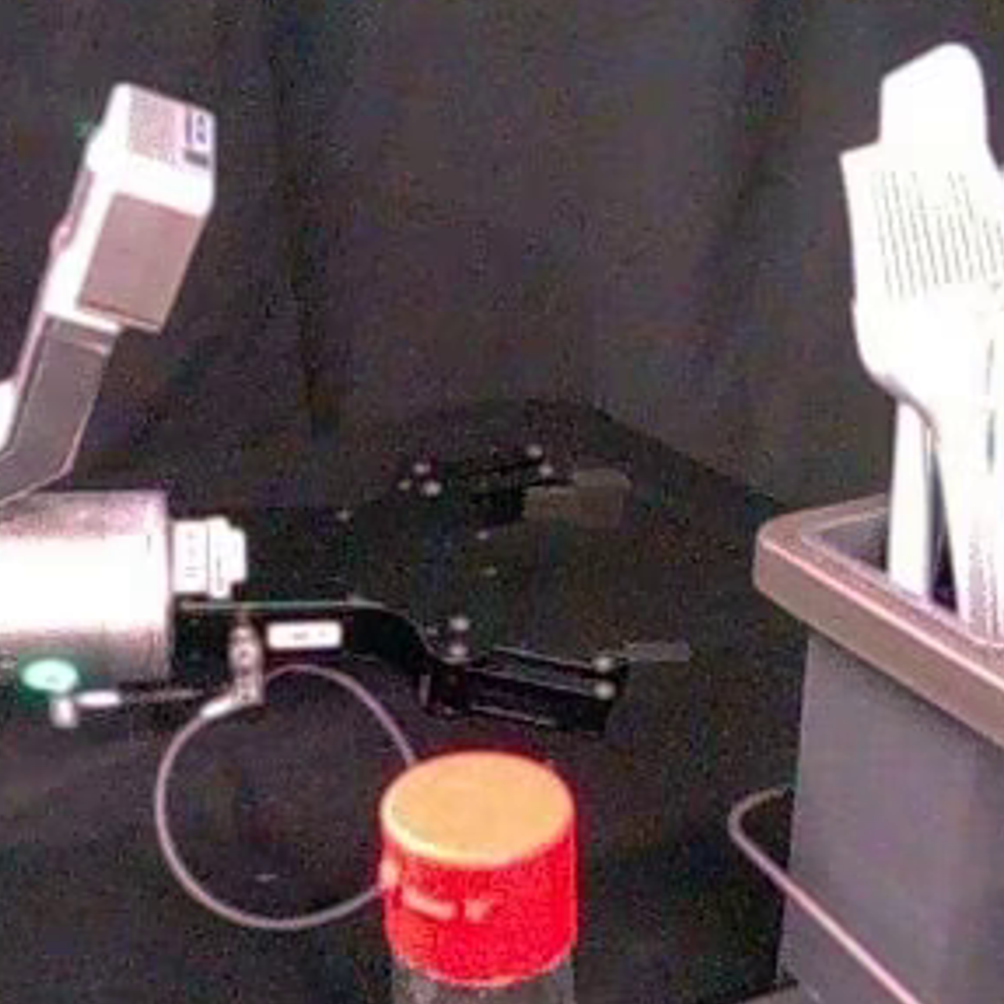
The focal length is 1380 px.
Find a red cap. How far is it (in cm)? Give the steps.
Pixel: (481, 823)
Edges: (477, 753), (477, 984)
Apparent size = 984 - 753 = 231 px
Actual size ≈ 3.5 cm
Depth = focal length × actual size / apparent size = 1380 × 3.5 / 231 = 20.9 cm
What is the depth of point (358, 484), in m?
0.789
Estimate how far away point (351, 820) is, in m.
0.488
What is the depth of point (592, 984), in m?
0.409
